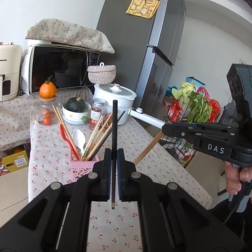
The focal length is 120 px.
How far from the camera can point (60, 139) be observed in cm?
43.0

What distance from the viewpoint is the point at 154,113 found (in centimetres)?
144.1

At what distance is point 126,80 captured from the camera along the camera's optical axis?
2.755 feet

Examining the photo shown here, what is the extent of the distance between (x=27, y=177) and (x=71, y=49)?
782 mm

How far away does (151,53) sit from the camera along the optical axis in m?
0.680

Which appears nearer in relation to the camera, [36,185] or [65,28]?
[36,185]

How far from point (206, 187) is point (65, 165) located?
1.432 m

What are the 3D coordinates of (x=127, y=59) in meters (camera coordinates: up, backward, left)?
(0.486, -0.778, -0.022)

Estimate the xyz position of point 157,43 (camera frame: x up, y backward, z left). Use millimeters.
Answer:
(542, -637, -223)

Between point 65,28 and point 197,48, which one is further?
point 197,48

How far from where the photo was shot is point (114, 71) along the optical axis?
637mm

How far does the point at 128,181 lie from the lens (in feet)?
0.246

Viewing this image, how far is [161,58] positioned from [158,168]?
2.603ft

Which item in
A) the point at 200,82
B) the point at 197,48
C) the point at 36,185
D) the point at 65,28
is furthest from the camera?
the point at 197,48

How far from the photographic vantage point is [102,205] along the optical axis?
0.885 ft

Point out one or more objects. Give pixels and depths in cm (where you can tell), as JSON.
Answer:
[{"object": "wooden chopstick", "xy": [148, 148]}, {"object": "pink perforated holder", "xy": [82, 168], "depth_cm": 28.6}, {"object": "black chopstick", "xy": [114, 124]}]

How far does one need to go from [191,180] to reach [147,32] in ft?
2.980

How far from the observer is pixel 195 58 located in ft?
7.163
